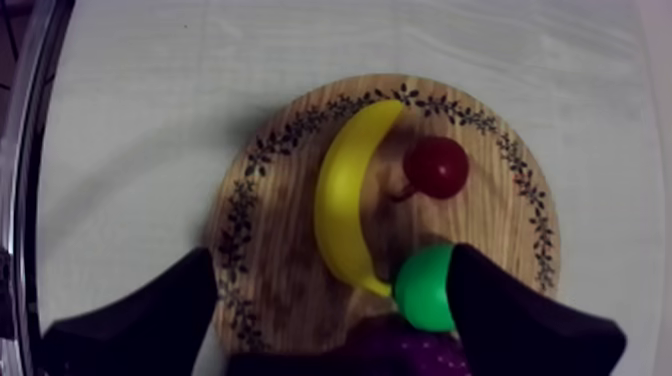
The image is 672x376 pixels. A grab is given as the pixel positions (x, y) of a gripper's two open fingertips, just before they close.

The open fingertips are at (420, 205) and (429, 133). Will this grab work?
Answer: Yes

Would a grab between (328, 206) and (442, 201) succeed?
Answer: No

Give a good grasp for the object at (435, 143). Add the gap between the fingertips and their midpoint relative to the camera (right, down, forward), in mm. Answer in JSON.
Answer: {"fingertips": [[414, 127], [443, 212]], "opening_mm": 70, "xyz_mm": [64, -15, 297]}

